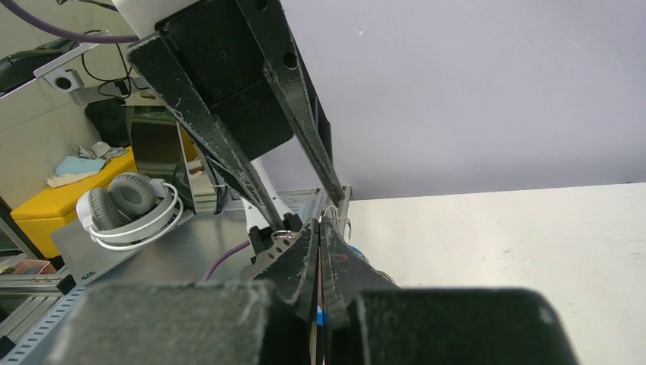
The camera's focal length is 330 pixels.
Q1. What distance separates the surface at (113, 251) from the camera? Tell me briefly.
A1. Its depth is about 0.636m.

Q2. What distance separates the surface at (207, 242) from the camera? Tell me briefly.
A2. Its depth is about 0.644m.

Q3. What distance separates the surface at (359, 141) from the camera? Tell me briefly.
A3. Its depth is about 0.676m.

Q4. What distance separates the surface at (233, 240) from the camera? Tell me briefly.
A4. Its depth is about 0.635m.

